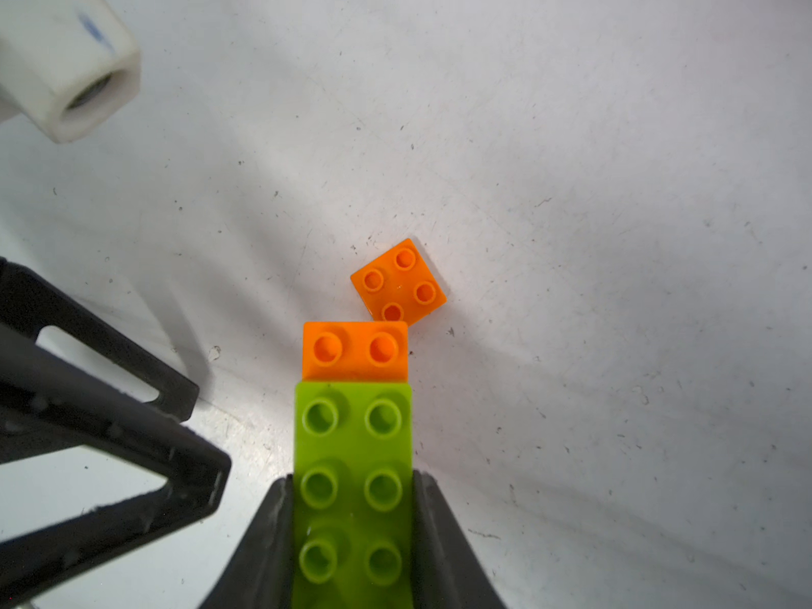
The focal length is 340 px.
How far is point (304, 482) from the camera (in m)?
0.084
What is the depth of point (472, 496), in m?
0.140
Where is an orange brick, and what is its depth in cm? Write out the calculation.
Position in the image: (348, 350)
Edge pixels: (302, 351), (408, 351)
Apparent size = 408 - 302 = 106 px
True size ≈ 2.9 cm
Distance from the camera = focal length · true size / apparent size = 340 · 2.9 / 106 = 9.3 cm
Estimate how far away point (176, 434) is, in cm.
7.7
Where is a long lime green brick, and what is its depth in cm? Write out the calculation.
Position in the image: (352, 516)
Edge pixels: (294, 495), (411, 495)
Apparent size = 411 - 294 = 117 px
True size ≈ 2.9 cm
Distance from the camera = focal length · true size / apparent size = 340 · 2.9 / 117 = 8.4 cm
